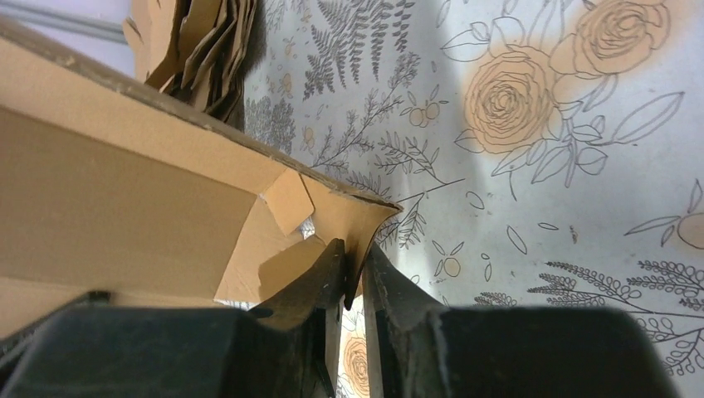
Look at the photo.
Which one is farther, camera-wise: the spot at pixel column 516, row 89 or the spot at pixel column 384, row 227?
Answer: the spot at pixel column 384, row 227
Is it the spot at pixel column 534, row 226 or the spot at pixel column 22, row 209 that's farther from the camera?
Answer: the spot at pixel column 22, row 209
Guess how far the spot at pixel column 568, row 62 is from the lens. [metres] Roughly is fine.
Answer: 0.13 meters
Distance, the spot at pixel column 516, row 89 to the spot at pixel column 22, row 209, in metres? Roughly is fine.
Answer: 0.24 meters
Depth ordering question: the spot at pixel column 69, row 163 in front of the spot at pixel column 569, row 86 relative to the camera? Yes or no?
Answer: no
